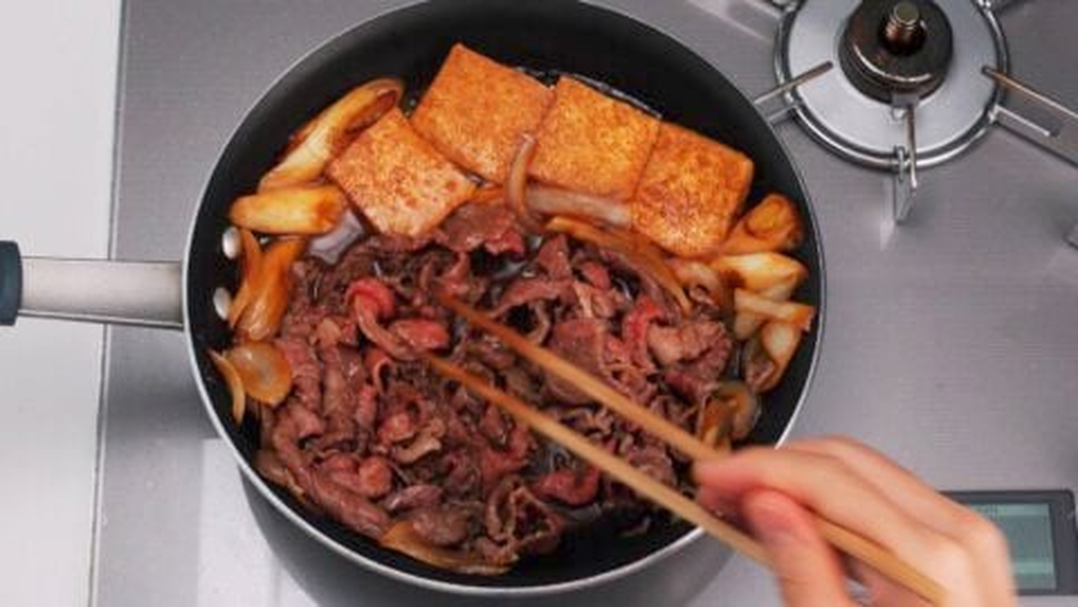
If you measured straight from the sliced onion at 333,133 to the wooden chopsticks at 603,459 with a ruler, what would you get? approximately 23.1 centimeters
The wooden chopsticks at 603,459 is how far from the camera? approximately 78.1 centimeters
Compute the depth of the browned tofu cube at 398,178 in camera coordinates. approximately 93.6 centimeters
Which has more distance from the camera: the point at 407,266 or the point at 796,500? the point at 407,266
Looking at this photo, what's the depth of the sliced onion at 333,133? approximately 93.3 centimeters
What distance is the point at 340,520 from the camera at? approximately 87.0 centimeters
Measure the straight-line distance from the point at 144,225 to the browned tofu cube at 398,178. approximately 12.9 centimeters
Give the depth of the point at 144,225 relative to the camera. approximately 98.0 centimeters
